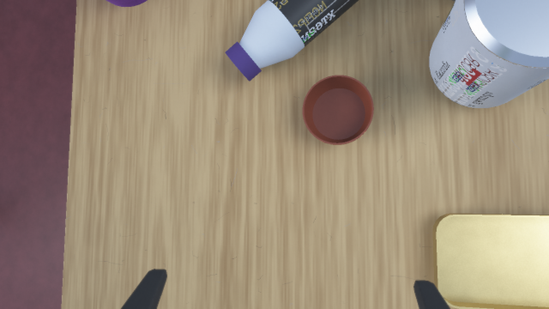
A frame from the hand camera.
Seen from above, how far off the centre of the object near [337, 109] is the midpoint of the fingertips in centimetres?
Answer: 9
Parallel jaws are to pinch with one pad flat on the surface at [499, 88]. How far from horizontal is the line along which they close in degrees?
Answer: 0
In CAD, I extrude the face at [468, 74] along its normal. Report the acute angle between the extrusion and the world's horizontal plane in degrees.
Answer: 0
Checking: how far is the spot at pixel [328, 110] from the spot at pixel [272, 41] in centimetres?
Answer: 7
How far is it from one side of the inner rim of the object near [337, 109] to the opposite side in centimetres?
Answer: 5
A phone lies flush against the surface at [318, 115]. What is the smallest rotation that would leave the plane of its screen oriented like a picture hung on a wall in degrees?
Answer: 90
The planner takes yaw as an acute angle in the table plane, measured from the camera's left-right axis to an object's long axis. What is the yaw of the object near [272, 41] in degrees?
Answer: 39
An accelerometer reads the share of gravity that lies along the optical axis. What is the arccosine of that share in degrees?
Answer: 13
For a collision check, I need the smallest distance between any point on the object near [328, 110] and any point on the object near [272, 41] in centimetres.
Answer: 3
